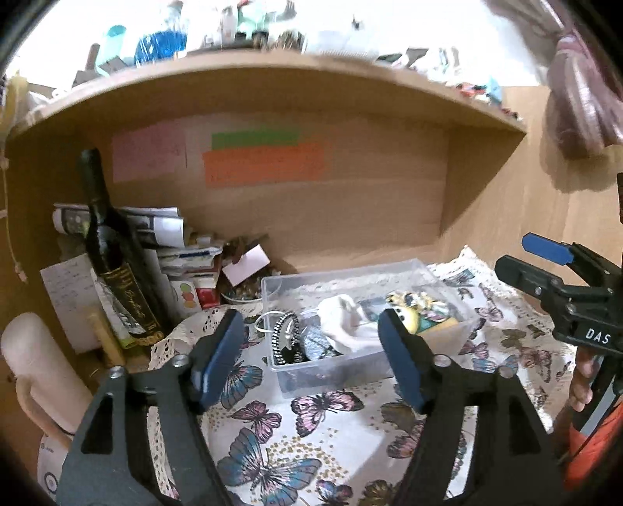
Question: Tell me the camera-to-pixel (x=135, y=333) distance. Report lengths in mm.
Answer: The depth is 224 millimetres.

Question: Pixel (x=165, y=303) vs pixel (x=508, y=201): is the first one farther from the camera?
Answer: nope

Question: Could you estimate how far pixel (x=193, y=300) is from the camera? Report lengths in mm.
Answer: I'd estimate 310 millimetres.

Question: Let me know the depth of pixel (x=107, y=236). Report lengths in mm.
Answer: I'd estimate 185 millimetres.

